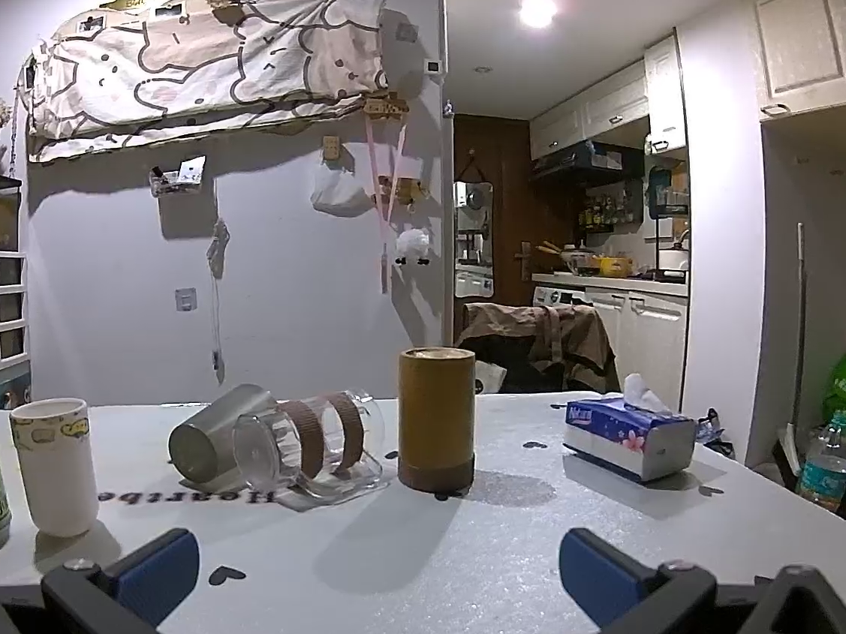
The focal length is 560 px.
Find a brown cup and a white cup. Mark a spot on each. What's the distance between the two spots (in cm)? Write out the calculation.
Brown cup: pixel (436, 380), depth: about 48.1 cm
White cup: pixel (52, 441), depth: about 35.5 cm
Offset in the image plane: about 29.0 cm
Depth offset = 48.1 - 35.5 = 12.6 cm
Straight-line distance = sqrt(offset in the image plane^2 + depth offset^2) = sqrt(29.0^2 + 12.6^2) = 31.6 cm
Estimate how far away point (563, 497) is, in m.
0.471
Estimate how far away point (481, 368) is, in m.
1.422
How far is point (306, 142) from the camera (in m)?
1.282
